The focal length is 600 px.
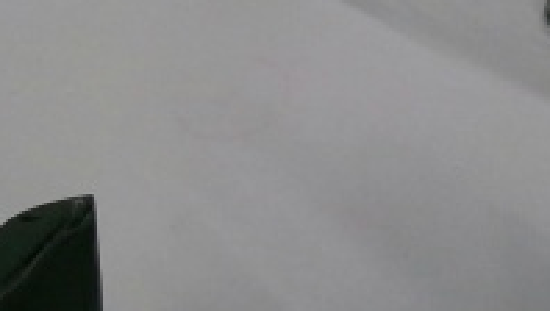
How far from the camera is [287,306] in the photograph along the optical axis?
0.151m

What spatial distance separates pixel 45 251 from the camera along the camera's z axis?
0.244 ft

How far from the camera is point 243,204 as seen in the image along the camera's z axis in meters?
0.174

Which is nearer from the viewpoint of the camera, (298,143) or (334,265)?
(334,265)

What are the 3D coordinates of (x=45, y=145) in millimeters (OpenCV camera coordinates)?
(-76, -3, 202)

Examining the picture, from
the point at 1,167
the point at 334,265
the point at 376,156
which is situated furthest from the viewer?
the point at 1,167

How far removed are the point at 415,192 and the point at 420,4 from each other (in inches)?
3.32

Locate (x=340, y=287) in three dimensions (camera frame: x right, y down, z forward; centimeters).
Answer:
(1.7, 3.4, 15.3)

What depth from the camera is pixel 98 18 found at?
24.4cm

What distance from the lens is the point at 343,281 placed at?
154 mm

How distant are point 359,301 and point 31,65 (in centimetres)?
15.6

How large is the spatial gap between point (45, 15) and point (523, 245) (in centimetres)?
20.3

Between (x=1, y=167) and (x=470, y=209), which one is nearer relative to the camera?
(x=470, y=209)

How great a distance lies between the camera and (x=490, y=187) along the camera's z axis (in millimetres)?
165

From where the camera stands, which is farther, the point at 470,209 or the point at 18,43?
the point at 18,43

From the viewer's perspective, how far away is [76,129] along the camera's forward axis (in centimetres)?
20.5

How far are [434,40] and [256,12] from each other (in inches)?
2.66

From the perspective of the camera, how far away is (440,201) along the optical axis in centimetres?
16.5

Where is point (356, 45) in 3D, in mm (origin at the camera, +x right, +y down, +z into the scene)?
(29, -38, 210)

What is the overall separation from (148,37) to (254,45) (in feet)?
0.139

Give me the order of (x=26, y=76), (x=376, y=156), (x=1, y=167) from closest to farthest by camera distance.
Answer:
(x=376, y=156) → (x=1, y=167) → (x=26, y=76)

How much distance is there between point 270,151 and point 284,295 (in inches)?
1.94

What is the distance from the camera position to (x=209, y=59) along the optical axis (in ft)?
0.712
